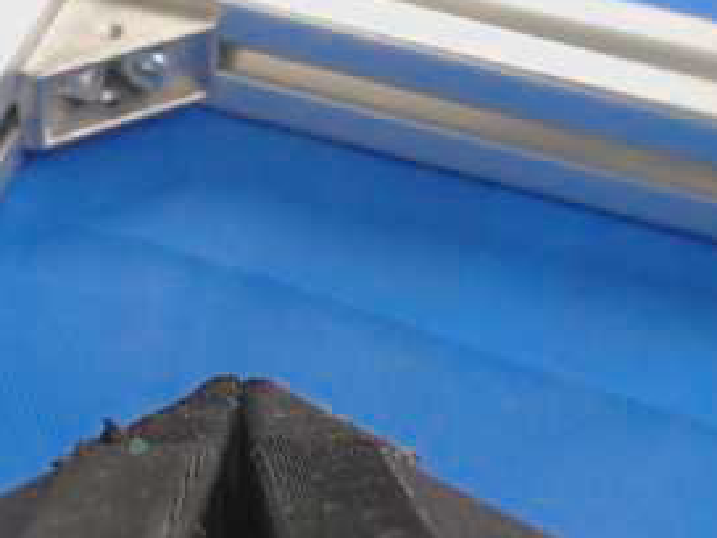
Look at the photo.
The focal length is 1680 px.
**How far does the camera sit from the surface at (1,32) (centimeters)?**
about 30.1 centimeters

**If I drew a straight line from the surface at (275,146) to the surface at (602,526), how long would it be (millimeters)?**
about 101 millimeters

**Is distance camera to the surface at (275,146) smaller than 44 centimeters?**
yes

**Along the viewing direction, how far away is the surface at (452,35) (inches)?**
about 12.2 inches

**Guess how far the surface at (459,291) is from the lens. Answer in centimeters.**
about 30.5 centimeters

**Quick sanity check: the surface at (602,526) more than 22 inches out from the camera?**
no

